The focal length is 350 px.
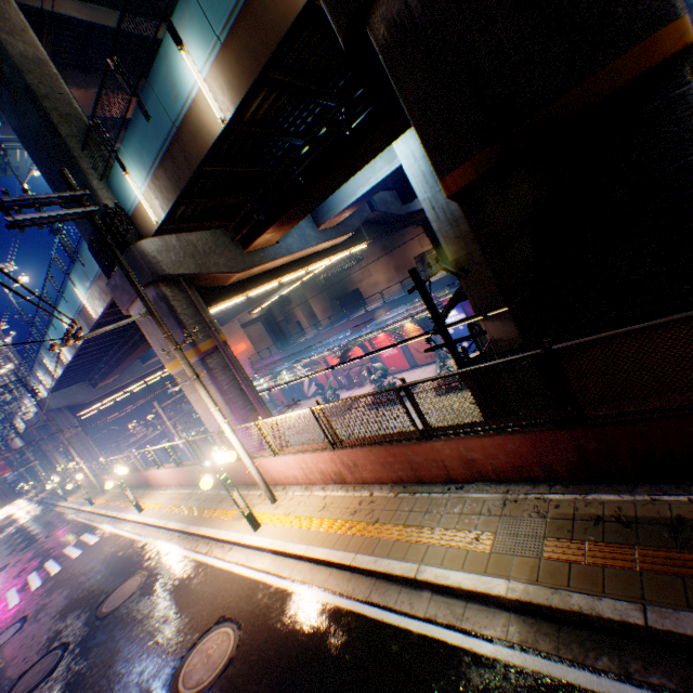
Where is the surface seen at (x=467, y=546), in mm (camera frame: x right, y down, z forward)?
(1825, 3020, 5238)

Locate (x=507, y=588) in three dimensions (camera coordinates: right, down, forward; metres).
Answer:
(2.04, 3.06, 4.39)

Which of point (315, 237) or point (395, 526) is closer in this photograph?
point (395, 526)

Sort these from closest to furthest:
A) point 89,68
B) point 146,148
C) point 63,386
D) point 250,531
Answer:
point 250,531 → point 146,148 → point 89,68 → point 63,386

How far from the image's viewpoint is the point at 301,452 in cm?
908

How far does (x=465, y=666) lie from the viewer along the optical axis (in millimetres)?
4043

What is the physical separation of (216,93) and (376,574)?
36.5 feet

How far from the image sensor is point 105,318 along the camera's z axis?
784 inches

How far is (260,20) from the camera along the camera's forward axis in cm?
723

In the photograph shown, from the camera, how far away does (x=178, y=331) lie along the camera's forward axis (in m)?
13.3

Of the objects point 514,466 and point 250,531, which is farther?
point 250,531

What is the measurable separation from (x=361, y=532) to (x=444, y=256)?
34.9m

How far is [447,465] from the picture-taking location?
258 inches

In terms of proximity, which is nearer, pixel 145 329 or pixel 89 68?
pixel 145 329

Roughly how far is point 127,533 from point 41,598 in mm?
3066

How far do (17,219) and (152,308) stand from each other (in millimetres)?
3042

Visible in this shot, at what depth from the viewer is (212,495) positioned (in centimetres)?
1287

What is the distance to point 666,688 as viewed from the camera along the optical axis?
3.11 m

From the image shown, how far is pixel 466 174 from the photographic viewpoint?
18.8ft

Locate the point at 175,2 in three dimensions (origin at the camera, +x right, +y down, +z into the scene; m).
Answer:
(-9.84, -19.83, 19.98)

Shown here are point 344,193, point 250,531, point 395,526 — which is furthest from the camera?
point 344,193

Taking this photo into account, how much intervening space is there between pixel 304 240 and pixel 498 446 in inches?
603

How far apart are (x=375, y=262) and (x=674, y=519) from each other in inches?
2113
